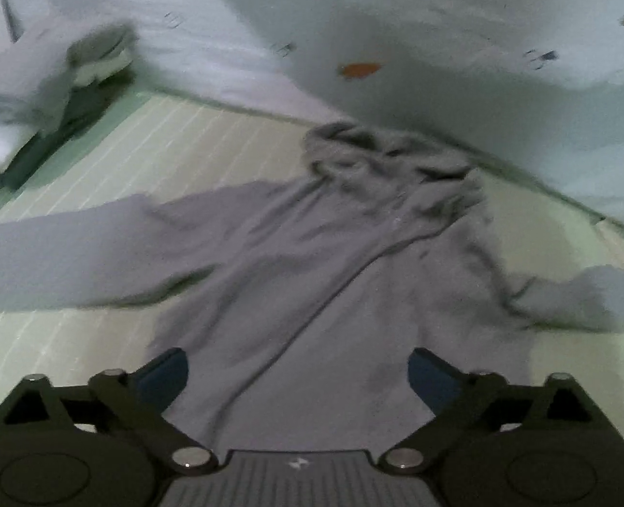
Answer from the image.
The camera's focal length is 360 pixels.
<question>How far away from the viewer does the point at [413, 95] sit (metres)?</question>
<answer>0.487 m.</answer>
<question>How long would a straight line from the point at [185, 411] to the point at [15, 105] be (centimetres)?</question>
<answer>39.2 cm.</answer>
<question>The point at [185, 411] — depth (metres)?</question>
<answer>0.251 m.</answer>
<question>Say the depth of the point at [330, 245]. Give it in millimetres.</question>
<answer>375 mm.</answer>
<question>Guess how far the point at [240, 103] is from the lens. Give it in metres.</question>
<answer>0.537 m.</answer>
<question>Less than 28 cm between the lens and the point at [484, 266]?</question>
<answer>Nope.</answer>
